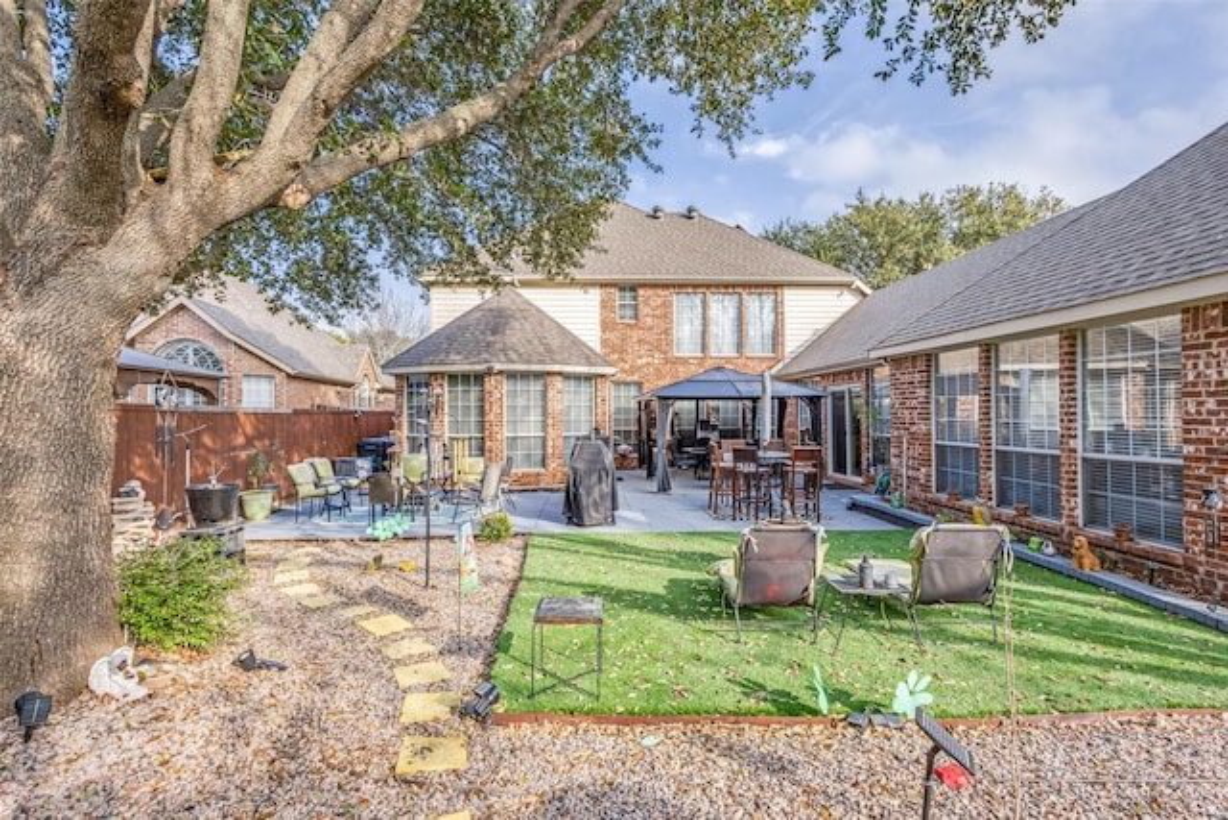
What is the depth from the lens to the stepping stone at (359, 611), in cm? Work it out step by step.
Edges: (336, 614), (376, 607)
True size parallel to the image plane ~ 40.6 cm
Size in the image = sqrt((376 - 336)**2 + (614 - 607)**2) = 41 px
Focal length ~ 590 px
Depth = focal length * true size / size in the image = 590 * 40.6 / 41 = 584.2 cm
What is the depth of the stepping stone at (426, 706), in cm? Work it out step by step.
Edges: (401, 705), (458, 704)
True size parallel to the image plane ~ 38.3 cm
Size in the image = sqrt((458 - 401)**2 + (705 - 704)**2) = 57 px
Depth = focal length * true size / size in the image = 590 * 38.3 / 57 = 396.4 cm
